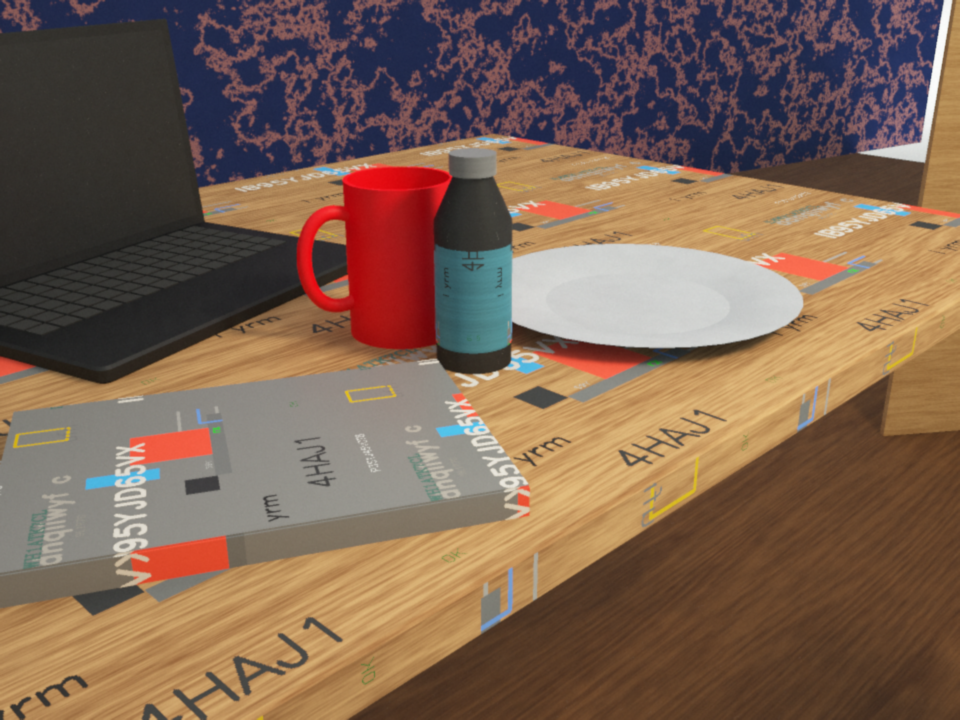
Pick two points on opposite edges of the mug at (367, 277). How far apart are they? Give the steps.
Actual size ≈ 12.6 cm
Edge pixels: (361, 342), (378, 168)
Size in the image = √((378 − 361)² + (342 − 168)²) = 175 px
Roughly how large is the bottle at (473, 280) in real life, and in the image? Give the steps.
Actual size ≈ 14.4 cm
Edge pixels: (473, 148), (473, 374)
Size in the image = 374 − 148 = 226 px
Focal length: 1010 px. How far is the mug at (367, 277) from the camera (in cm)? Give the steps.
Distance from the camera = focal length × actual size / size in the image = 1010 × 12.6 / 175 = 72.7 cm
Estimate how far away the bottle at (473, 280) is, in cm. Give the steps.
Distance from the camera = focal length × actual size / size in the image = 1010 × 14.4 / 226 = 64.4 cm
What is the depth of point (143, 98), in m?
0.897
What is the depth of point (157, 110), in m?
0.912
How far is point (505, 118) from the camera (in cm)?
381.7
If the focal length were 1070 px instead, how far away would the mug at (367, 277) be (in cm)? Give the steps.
Distance from the camera = focal length × actual size / size in the image = 1070 × 12.6 / 175 = 77.0 cm
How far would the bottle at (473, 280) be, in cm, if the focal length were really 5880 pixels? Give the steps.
Distance from the camera = focal length × actual size / size in the image = 5880 × 14.4 / 226 = 374.7 cm
